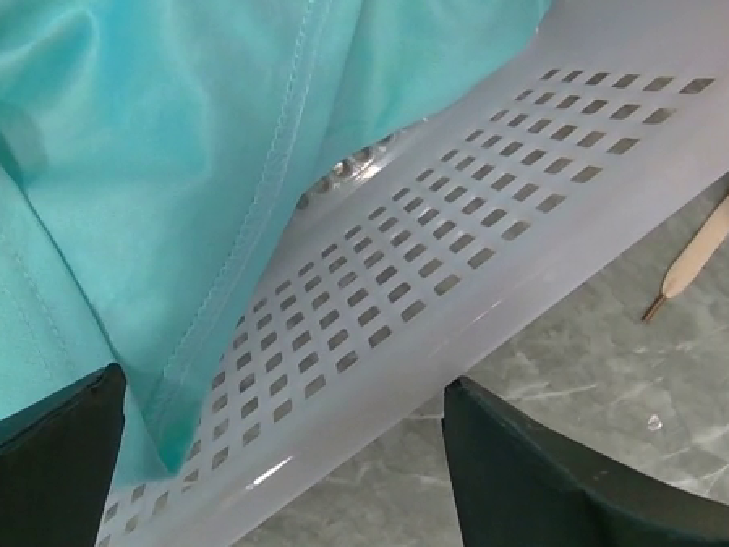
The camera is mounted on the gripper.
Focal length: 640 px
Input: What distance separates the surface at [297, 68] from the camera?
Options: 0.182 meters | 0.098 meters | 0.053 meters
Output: 0.182 meters
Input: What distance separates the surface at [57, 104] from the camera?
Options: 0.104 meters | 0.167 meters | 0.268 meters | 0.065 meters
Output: 0.167 meters
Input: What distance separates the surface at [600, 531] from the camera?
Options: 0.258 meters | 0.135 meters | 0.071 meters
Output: 0.071 meters
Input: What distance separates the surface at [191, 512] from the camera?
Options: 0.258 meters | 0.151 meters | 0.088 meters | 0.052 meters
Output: 0.151 meters
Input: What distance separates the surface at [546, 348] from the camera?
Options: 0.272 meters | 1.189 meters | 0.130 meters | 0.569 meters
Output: 0.272 meters
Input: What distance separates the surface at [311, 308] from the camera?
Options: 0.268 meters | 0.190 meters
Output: 0.190 meters
